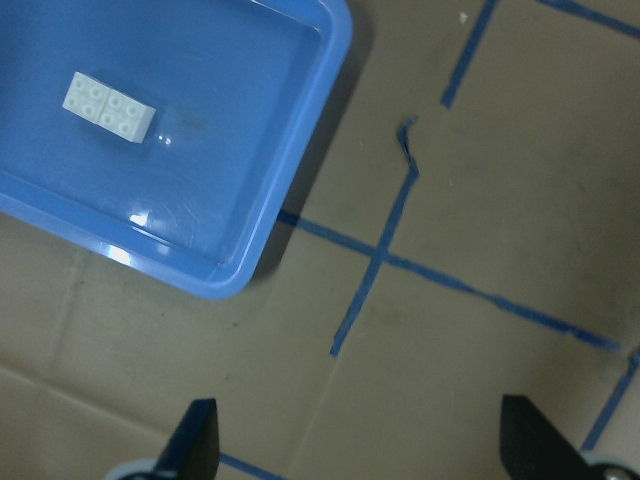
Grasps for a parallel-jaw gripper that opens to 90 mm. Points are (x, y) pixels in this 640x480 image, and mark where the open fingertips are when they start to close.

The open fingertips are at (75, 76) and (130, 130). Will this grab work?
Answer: No

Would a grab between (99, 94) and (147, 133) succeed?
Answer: No

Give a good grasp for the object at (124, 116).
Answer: [[101, 138], [124, 79]]

